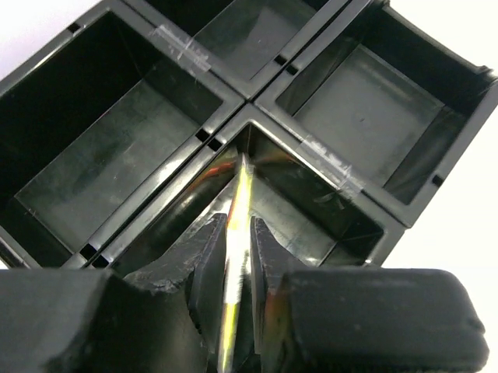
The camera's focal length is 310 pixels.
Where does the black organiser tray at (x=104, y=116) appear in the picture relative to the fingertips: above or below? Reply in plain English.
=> The black organiser tray at (x=104, y=116) appears above the fingertips in the picture.
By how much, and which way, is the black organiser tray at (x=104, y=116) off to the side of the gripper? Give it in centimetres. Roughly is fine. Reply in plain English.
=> For the black organiser tray at (x=104, y=116): 12 cm to the left.
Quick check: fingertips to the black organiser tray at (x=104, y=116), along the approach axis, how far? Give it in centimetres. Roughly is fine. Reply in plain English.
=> Looks like 13 cm.
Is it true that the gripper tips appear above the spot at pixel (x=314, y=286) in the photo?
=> Yes.
